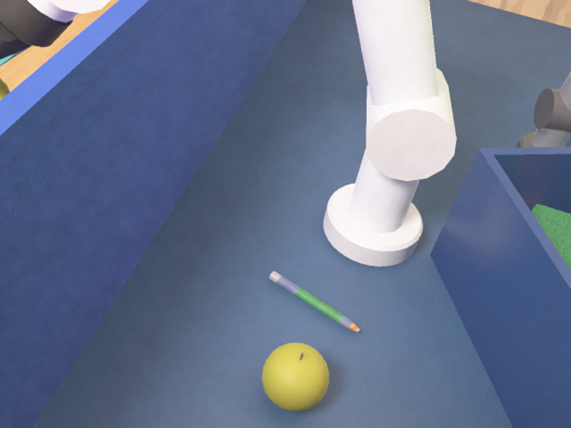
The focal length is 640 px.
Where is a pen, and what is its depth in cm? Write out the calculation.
Position in the image: (314, 301)
Edges: (270, 274), (361, 332)
Size in the image = √((361 - 270)² + (332 - 274)²) = 108 px
True size ≈ 12.0 cm
Depth = focal length × true size / size in the image = 640 × 12.0 / 108 = 71.1 cm
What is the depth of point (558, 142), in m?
0.916
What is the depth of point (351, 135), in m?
0.953
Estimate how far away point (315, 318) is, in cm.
69.7
